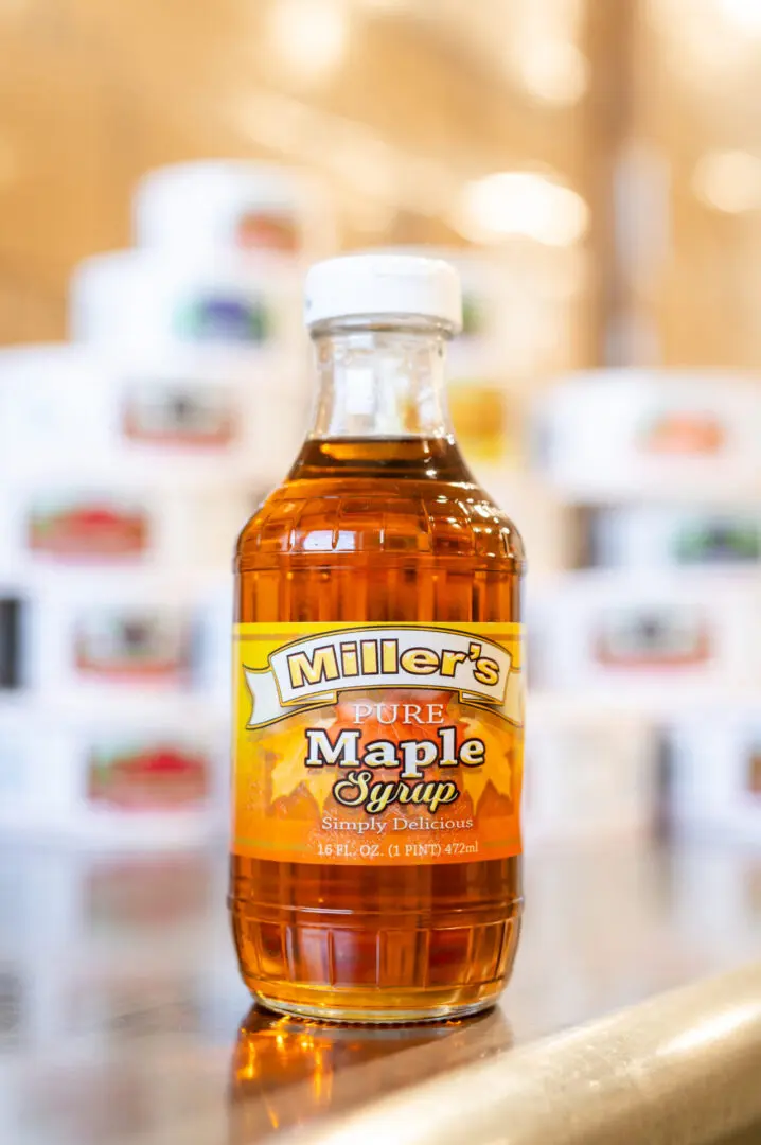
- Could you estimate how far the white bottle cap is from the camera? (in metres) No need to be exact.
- about 0.57 m
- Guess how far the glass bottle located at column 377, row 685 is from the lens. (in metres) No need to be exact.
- about 0.56 m
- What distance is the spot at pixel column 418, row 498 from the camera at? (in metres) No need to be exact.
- about 0.57 m
